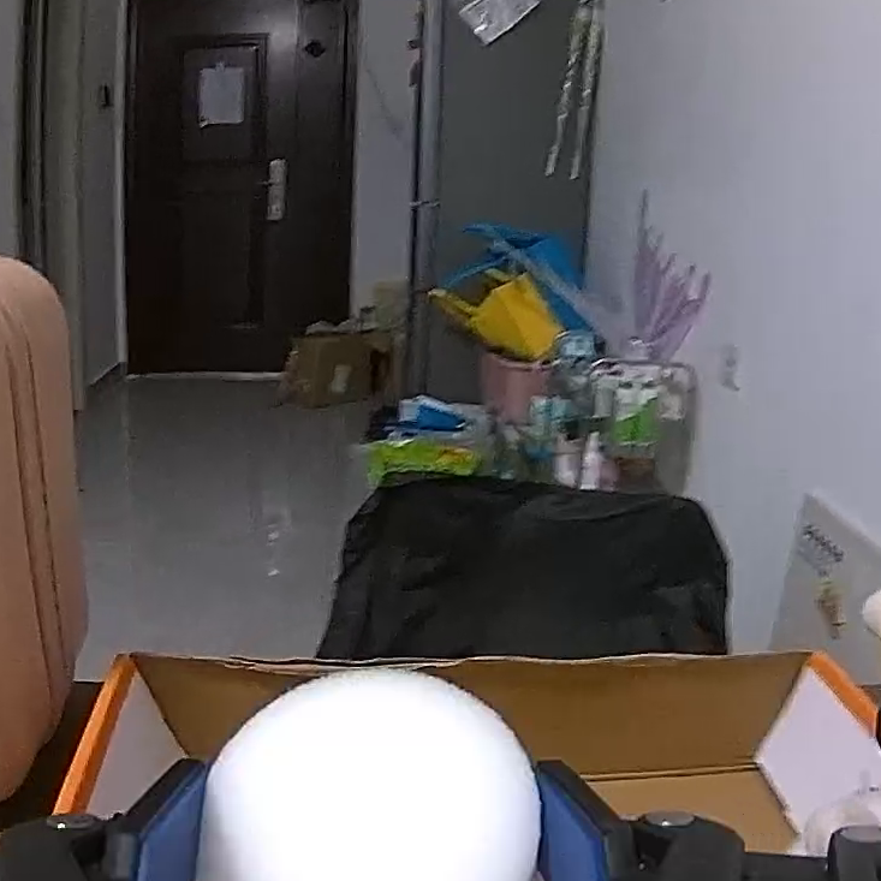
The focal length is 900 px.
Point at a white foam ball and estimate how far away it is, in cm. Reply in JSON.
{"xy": [368, 849], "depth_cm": 11.8}
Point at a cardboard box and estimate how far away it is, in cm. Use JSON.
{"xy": [742, 740], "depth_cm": 41.2}
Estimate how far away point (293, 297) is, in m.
4.441
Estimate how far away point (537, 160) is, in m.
2.584
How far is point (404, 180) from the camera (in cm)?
421.3
